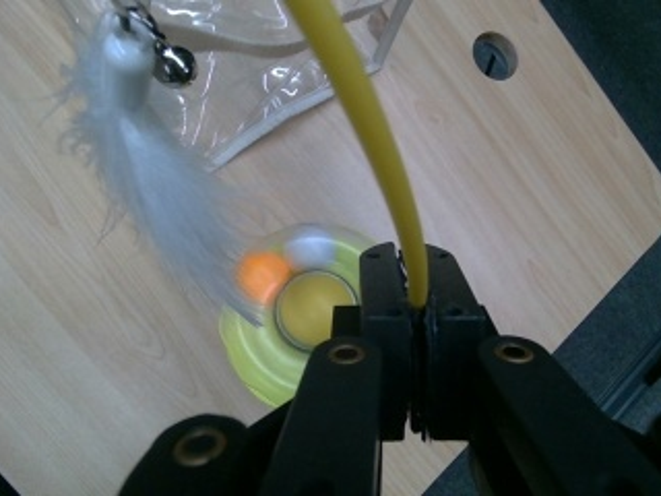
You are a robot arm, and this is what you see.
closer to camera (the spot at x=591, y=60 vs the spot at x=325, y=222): the spot at x=325, y=222
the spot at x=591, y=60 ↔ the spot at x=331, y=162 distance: 1227mm
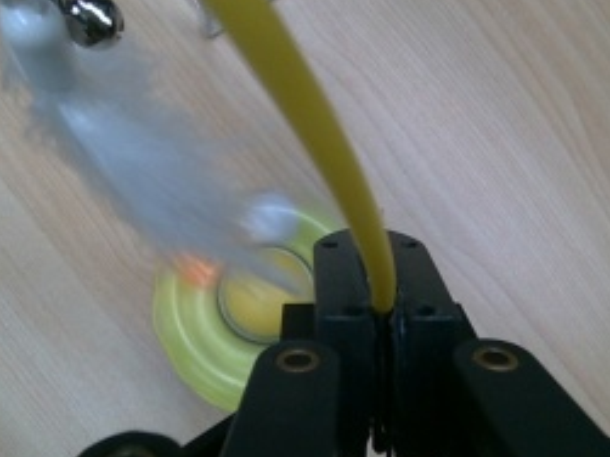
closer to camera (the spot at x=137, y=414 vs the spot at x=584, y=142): the spot at x=137, y=414
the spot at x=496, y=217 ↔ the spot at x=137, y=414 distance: 211mm
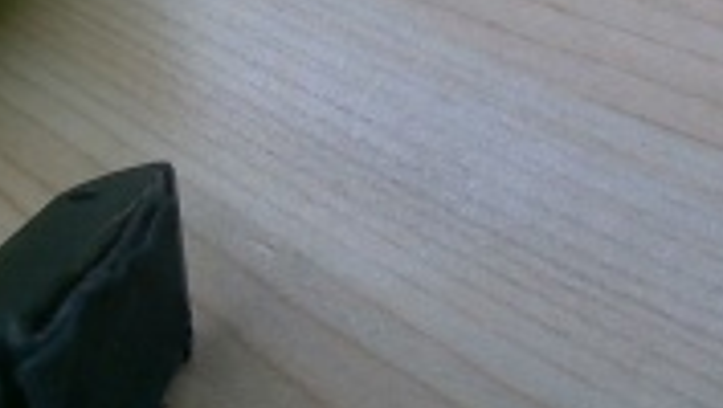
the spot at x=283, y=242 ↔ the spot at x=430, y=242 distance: 18mm
